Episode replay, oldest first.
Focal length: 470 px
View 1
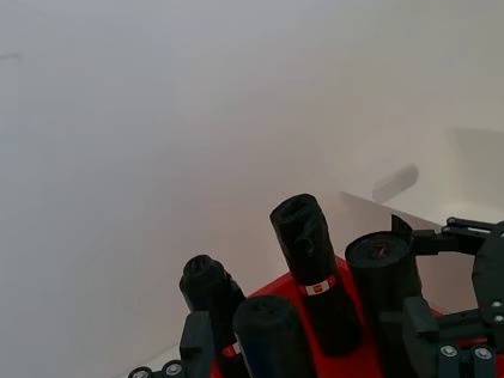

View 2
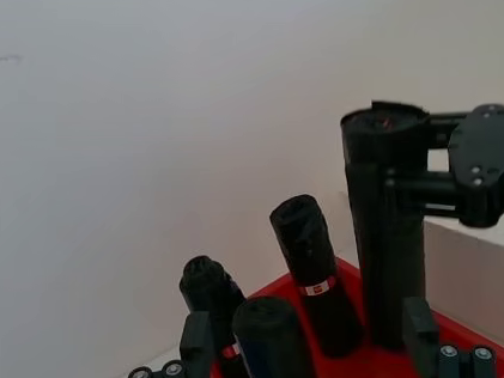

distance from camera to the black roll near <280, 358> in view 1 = 27.9 cm
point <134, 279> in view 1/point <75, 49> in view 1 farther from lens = point <134, 279> in view 1
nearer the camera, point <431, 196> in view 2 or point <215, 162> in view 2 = point <431, 196> in view 2
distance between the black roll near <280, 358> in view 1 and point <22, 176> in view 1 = 30.6 cm
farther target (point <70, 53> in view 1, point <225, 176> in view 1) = point <225, 176> in view 1
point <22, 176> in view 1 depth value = 45.0 cm
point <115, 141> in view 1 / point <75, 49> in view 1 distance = 9.4 cm
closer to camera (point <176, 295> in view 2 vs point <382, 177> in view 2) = point <382, 177> in view 2
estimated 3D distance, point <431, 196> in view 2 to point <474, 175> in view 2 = 2.3 cm
